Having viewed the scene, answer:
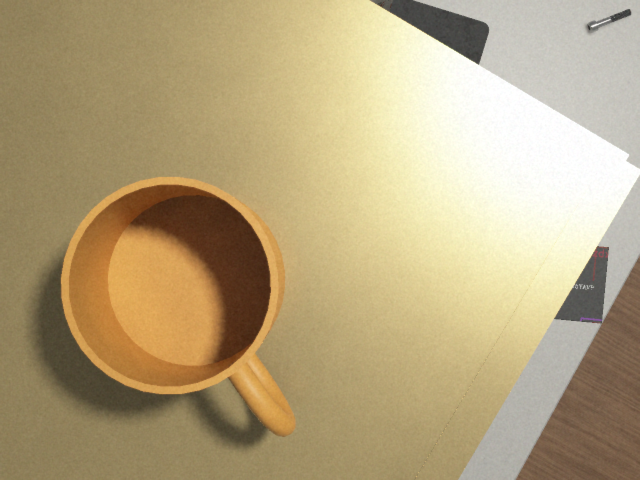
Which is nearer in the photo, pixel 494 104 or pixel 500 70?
pixel 494 104

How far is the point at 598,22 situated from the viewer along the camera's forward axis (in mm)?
1122

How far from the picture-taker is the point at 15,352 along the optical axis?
1.551 ft

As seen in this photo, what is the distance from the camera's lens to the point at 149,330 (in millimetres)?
469

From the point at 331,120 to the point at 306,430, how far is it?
147 mm

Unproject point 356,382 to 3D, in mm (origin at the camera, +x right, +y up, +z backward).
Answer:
(17, -67, -473)

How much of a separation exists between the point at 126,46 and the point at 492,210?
0.189 metres

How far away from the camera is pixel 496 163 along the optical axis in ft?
1.555

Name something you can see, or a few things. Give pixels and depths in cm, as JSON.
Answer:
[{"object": "mug", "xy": [178, 292], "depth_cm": 46.9}]

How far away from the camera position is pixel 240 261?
0.469 meters

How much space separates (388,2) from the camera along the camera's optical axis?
1.020 metres

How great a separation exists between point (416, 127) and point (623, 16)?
74.0 centimetres

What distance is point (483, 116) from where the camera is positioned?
1.556ft

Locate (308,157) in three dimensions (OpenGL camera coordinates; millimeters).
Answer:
(-5, 39, -474)

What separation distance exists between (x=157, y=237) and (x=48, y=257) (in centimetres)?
5.3

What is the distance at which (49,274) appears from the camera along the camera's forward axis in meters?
0.473

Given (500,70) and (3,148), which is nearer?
(3,148)

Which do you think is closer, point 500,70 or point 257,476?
point 257,476
